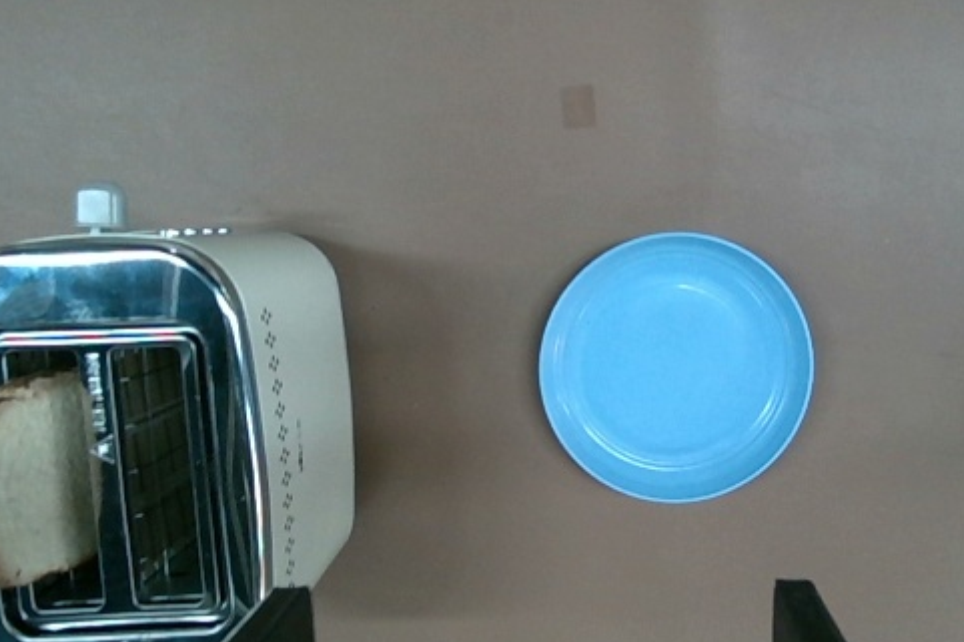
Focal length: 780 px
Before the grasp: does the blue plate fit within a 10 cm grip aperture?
no
